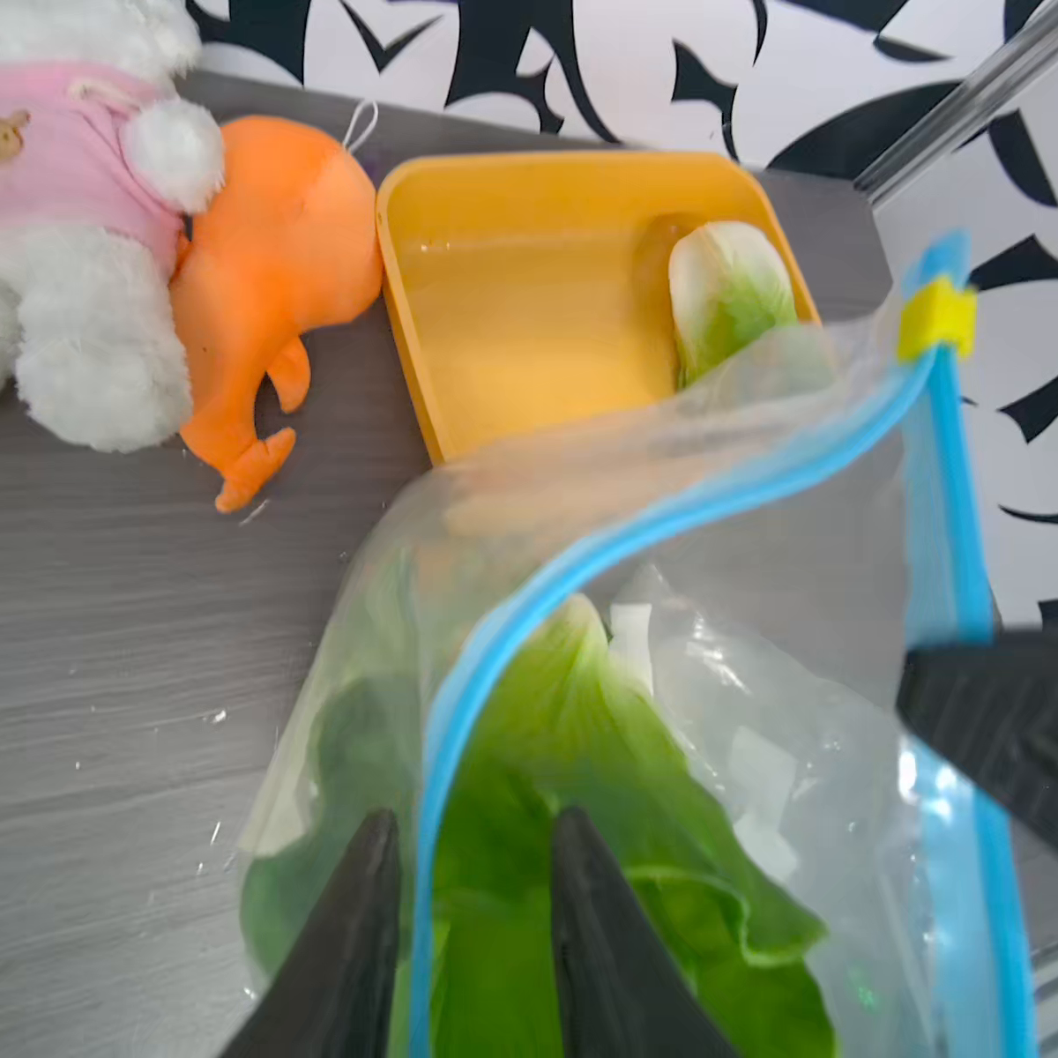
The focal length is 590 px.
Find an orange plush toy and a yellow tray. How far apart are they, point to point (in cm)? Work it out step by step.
Orange plush toy: pixel (282, 266), depth ~ 33.8 cm
Yellow tray: pixel (529, 244), depth ~ 48.9 cm
Difference across the image ~ 17.4 cm
Depth difference = 48.9 - 33.8 = 15.1 cm
Straight-line distance = sqrt(difference across the image**2 + depth difference**2) = sqrt(17.4**2 + 15.1**2) = 23.0 cm
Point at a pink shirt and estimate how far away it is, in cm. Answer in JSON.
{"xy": [58, 174], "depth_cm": 29.3}
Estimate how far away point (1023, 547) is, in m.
0.60
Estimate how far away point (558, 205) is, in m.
0.47
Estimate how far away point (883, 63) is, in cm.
56.3
